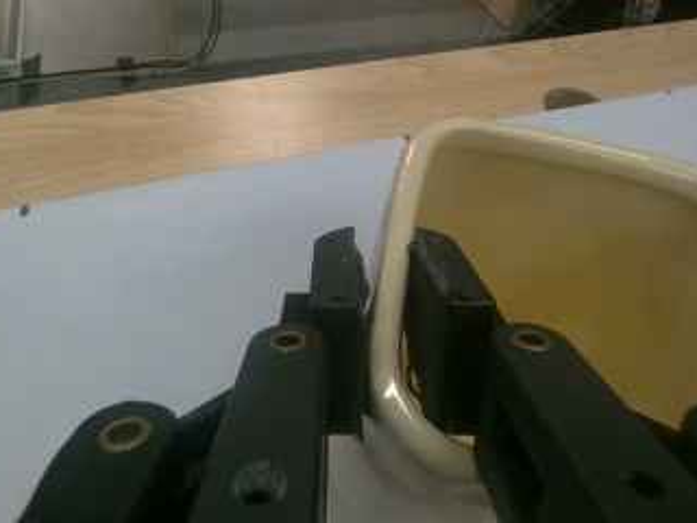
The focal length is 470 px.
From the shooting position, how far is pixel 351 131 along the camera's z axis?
0.301 m

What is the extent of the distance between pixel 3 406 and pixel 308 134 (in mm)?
211

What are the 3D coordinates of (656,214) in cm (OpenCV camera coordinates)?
(6.5, -1.0, 10.2)

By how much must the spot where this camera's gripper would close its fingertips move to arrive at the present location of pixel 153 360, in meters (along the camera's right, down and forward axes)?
(-0.083, 0.033, 0.069)

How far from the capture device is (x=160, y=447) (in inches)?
2.17

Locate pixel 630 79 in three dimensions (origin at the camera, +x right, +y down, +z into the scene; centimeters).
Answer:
(21.8, -14.1, 37.2)

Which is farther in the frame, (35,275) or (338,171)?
(338,171)

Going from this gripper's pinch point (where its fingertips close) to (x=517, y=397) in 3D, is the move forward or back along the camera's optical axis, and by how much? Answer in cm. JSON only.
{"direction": "back", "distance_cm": 5.0}

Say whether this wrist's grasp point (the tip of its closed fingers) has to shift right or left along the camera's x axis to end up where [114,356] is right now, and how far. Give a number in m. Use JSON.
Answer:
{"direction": "left", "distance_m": 0.098}

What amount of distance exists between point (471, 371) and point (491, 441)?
0.011 metres

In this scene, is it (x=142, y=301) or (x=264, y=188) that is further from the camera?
(x=264, y=188)

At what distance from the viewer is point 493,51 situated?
376mm

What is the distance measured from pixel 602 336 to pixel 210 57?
1.546 meters

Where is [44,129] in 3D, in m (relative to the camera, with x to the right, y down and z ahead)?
(-0.183, -0.079, 0.273)

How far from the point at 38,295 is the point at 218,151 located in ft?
0.424

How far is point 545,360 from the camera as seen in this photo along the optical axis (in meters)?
0.067

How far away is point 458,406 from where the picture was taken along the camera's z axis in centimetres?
7.7

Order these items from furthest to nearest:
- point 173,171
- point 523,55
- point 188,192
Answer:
point 523,55
point 173,171
point 188,192

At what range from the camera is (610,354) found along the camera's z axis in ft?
0.431

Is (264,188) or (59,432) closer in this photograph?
(59,432)

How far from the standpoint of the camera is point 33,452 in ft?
0.519

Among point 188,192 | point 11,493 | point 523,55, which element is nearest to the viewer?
point 11,493

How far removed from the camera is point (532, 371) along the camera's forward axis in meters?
0.065

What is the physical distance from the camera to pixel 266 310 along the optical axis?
0.200 meters

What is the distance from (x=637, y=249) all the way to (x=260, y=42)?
5.310 ft

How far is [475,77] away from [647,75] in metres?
0.144

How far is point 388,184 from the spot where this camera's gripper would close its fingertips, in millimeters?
146
